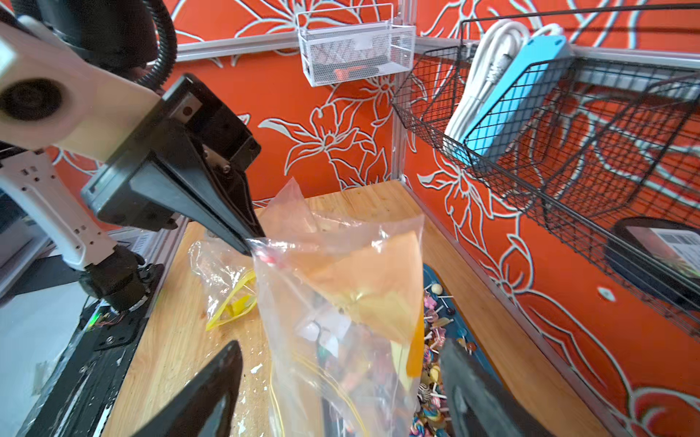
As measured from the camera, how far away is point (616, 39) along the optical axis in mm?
285

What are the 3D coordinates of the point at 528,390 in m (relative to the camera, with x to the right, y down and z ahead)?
(0.284, 0.254, 0.373)

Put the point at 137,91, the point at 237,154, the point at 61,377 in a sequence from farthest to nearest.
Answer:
the point at 61,377, the point at 237,154, the point at 137,91

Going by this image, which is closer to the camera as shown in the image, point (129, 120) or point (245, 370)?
point (129, 120)

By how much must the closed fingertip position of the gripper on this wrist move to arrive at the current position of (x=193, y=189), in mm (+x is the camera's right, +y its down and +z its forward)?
(-92, -64, 54)

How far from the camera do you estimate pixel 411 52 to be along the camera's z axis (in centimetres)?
57.9

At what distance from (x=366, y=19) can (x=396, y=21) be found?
0.261 feet

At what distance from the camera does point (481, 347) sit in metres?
0.426

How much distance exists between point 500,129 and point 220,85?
0.663 metres

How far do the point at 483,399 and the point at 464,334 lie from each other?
0.434 meters

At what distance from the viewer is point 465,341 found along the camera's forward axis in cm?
43.2

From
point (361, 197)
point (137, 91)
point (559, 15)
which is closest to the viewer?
point (137, 91)

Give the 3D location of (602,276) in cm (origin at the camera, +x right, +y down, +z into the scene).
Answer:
(39.3, 9.0, 36.8)

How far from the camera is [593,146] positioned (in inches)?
13.31

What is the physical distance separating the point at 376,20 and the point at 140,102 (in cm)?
69.3

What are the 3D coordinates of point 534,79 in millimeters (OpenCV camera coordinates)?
(230, -149, 292)

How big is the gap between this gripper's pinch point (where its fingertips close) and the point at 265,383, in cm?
40.3

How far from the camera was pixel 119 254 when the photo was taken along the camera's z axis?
1.624ft

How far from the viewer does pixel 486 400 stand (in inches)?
2.65

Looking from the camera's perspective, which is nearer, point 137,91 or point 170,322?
point 137,91

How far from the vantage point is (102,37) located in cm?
11.5

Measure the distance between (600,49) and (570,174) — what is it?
0.154 meters

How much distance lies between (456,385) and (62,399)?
658 mm

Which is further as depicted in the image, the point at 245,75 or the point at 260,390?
the point at 245,75

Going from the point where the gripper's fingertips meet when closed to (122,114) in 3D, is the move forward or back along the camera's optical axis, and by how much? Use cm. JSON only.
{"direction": "forward", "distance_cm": 4.2}

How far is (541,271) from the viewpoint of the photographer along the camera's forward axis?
454 millimetres

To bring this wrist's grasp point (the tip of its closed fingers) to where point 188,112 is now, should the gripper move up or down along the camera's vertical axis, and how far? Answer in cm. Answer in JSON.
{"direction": "up", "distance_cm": 11.4}
